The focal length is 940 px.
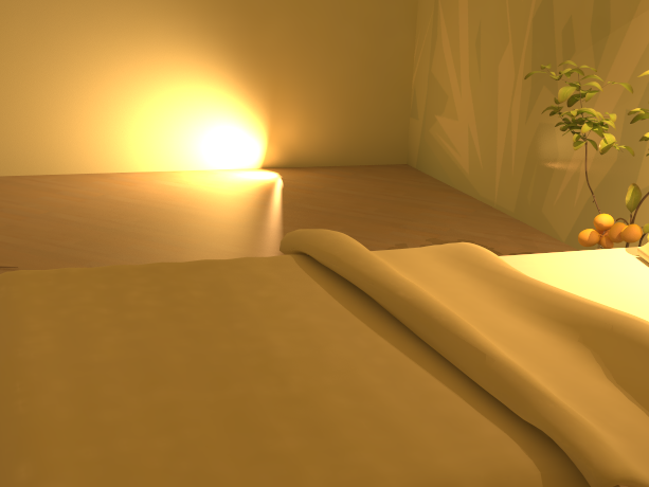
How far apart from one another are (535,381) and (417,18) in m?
4.00

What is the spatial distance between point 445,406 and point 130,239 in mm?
2464

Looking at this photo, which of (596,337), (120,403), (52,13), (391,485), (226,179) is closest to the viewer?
(391,485)

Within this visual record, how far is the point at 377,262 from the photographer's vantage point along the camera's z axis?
2045mm

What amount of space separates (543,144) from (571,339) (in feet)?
8.05

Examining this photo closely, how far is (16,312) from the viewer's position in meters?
1.84

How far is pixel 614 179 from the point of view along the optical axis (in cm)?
369

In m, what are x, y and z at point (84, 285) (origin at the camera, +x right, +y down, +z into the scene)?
(-0.51, 0.09, 2.00)

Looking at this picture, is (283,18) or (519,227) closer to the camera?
(519,227)

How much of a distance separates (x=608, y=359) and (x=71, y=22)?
3.65 m

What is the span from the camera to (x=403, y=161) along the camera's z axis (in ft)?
18.0

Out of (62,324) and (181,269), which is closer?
(62,324)

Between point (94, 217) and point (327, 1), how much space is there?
184 cm

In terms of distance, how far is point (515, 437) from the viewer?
146 centimetres

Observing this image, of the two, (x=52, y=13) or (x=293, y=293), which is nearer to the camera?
(x=293, y=293)

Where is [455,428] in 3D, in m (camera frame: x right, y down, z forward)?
(0.20, 0.29, 1.47)

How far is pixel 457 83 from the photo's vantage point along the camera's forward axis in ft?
15.9

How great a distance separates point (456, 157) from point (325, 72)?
0.88 metres

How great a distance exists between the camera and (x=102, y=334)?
1.76 metres

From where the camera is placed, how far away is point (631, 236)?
2826 mm

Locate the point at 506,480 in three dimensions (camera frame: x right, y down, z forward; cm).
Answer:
(26, 33, 134)

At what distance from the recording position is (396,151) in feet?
17.8

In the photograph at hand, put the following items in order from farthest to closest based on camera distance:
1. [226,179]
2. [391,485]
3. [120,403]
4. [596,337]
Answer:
1. [226,179]
2. [596,337]
3. [120,403]
4. [391,485]
